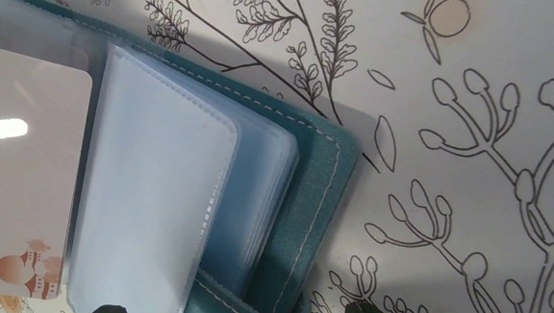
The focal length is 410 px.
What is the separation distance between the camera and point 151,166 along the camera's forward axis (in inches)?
4.03

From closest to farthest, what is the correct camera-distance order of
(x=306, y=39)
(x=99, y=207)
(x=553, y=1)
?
(x=553, y=1) < (x=306, y=39) < (x=99, y=207)

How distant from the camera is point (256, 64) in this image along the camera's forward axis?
10.2 cm

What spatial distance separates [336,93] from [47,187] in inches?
3.54

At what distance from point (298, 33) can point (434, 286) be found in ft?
0.203

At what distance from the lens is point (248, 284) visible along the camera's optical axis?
97mm

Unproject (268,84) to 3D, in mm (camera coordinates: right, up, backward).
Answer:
(-2, 17, -101)

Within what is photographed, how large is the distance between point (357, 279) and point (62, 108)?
0.297 feet

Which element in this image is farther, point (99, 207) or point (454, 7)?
point (99, 207)

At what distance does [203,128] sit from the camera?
0.091m

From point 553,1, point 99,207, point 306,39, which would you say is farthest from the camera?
point 99,207

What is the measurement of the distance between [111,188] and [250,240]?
1.89 inches

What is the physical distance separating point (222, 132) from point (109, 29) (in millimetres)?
63

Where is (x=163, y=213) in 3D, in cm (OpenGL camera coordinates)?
(-2.9, -1.4, -10.1)

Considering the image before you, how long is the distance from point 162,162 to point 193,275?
2.9 centimetres

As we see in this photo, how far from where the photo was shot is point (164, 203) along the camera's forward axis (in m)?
0.100

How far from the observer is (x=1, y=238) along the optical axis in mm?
121

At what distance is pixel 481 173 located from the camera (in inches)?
3.18

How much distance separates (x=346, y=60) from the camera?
91mm

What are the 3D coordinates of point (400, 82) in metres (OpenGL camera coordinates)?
(0.024, 0.015, -0.086)

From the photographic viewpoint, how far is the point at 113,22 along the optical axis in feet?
0.414

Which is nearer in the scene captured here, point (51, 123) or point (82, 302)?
point (51, 123)
